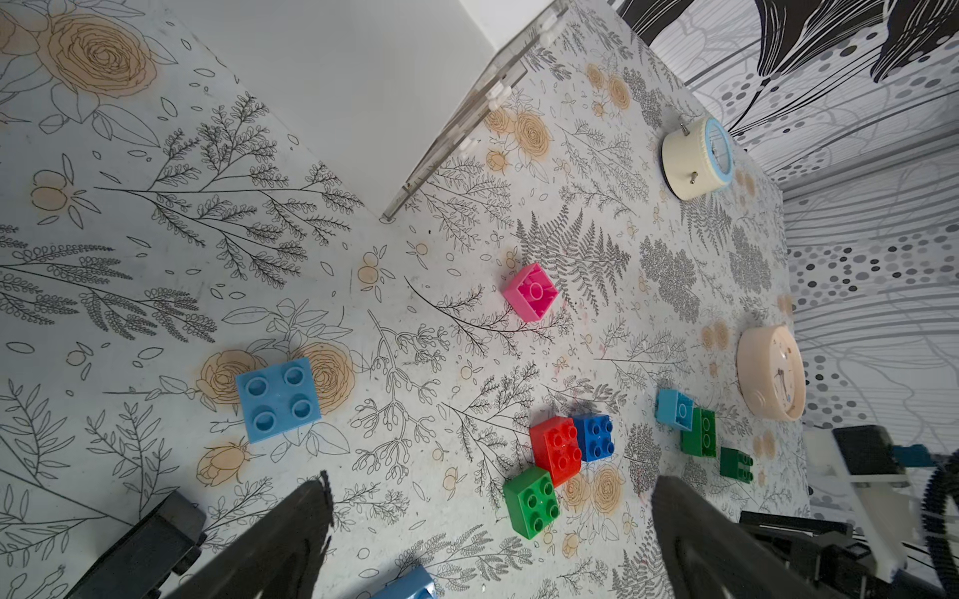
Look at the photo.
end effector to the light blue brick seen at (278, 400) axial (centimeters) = 7
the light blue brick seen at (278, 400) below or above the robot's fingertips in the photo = above
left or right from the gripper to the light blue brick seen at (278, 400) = left
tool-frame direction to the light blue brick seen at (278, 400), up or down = down
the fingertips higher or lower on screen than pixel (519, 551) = higher
